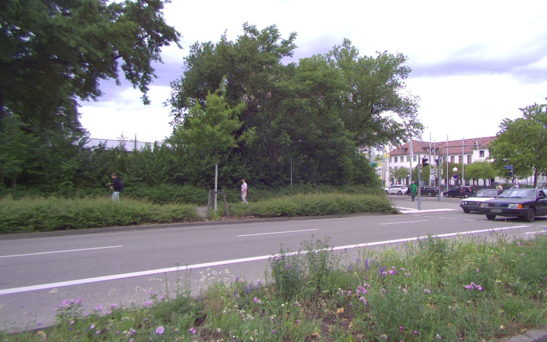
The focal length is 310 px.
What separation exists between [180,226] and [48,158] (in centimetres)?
941

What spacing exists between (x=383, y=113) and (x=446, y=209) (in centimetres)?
2050

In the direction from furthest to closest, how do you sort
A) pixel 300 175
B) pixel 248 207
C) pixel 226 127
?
pixel 300 175, pixel 248 207, pixel 226 127

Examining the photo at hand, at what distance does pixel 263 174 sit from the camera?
22471 millimetres

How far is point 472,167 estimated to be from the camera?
5927 cm

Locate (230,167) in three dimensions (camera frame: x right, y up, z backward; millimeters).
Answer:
(-2880, 217, -21066)

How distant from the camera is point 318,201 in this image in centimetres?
1481

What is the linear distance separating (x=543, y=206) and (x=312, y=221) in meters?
10.6

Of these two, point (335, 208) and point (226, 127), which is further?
point (335, 208)

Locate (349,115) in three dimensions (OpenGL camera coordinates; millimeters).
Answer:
(6955, 4885, -28702)

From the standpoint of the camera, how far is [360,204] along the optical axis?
52.8ft

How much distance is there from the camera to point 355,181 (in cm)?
2700

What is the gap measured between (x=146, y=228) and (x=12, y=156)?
9.35 metres

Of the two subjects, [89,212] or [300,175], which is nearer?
[89,212]

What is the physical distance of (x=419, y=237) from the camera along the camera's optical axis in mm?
8017

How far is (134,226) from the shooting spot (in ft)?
35.1

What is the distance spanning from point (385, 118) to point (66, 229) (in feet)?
110

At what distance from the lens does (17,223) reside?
9.59m

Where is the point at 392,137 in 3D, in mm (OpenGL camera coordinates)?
(12692, 3429, -33293)

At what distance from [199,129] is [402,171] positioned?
7097 centimetres

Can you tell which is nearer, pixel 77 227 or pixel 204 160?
pixel 77 227

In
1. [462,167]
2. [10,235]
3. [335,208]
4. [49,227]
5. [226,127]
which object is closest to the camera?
[10,235]

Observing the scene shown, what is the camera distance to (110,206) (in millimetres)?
10863
